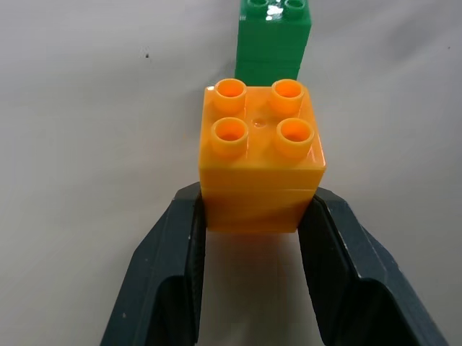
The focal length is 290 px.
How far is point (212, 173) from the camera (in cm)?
7.4
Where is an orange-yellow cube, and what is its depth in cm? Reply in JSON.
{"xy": [261, 159], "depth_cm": 7.4}
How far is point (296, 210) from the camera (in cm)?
8.5
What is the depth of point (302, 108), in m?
0.08
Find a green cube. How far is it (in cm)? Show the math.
Pixel: (274, 37)
Edges: (238, 39), (306, 45)
Apparent size = sqrt((306 - 238)**2 + (45 - 39)**2) = 68 px
True size ~ 3.0 cm
Depth = focal length * true size / apparent size = 290 * 3.0 / 68 = 12.8 cm
